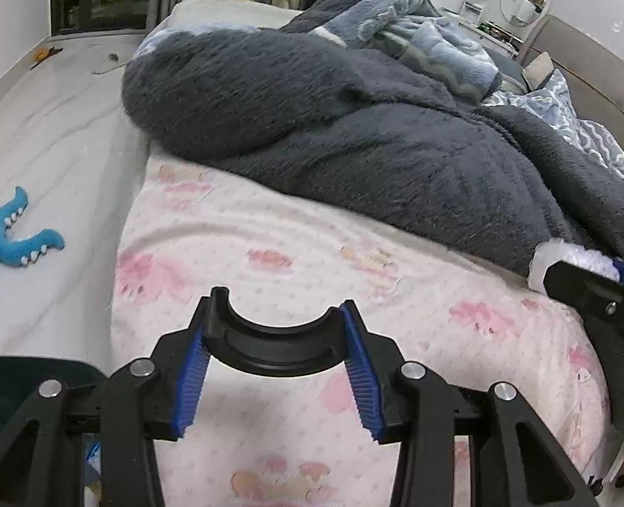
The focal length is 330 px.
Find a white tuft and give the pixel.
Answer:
(570,256)

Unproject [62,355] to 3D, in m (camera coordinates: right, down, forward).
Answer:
(-0.480, 0.217, 0.482)

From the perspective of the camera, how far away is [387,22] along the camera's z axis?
1.469 ft

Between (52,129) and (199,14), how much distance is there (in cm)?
69.9

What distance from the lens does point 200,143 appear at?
24.6 centimetres

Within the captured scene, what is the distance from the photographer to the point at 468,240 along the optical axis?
0.284 m

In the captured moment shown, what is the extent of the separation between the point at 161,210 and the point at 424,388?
0.719 ft

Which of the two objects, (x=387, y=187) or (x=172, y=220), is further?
(x=387, y=187)

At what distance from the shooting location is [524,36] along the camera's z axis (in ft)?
4.945

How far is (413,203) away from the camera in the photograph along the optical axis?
0.270 metres

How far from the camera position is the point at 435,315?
0.786 ft

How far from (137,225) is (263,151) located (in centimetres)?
11.6

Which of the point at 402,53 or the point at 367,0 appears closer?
the point at 367,0

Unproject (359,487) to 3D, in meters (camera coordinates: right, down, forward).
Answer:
(0.029, 0.127, 0.142)

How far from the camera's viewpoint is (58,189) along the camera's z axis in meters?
0.707

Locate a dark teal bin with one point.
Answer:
[14, 398]

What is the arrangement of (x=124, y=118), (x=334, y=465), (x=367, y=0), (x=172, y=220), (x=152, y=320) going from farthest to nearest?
(x=124, y=118) > (x=367, y=0) > (x=172, y=220) > (x=152, y=320) > (x=334, y=465)

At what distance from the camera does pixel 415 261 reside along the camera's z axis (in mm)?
274

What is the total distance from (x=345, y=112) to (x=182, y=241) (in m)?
0.172
